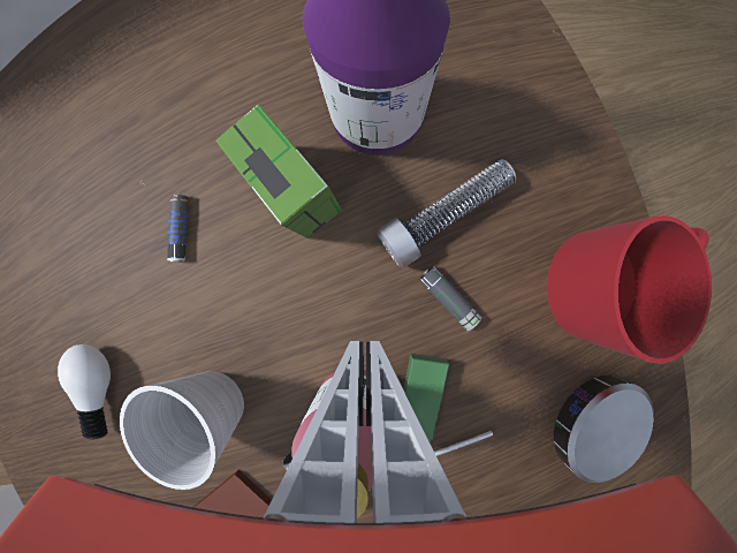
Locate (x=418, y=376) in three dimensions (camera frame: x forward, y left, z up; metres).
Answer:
(0.250, -0.034, -0.067)

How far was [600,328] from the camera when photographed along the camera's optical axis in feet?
0.65

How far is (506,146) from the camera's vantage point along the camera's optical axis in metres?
0.27

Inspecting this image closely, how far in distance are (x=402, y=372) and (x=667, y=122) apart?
1682mm

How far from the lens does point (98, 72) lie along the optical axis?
0.900 ft

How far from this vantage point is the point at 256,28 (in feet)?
0.88

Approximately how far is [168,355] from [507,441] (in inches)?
10.95

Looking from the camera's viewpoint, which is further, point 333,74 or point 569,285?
point 569,285

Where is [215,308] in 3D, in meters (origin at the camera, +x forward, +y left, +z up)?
(0.271, 0.115, -0.024)

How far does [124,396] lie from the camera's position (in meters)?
0.28

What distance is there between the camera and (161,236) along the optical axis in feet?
0.89

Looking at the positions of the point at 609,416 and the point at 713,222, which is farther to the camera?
the point at 713,222

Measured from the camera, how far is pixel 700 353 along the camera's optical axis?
1.16 m

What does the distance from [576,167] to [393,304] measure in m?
0.18

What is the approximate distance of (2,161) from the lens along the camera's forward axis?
279 millimetres

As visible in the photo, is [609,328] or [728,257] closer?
[609,328]

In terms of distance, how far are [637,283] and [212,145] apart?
35.9 centimetres
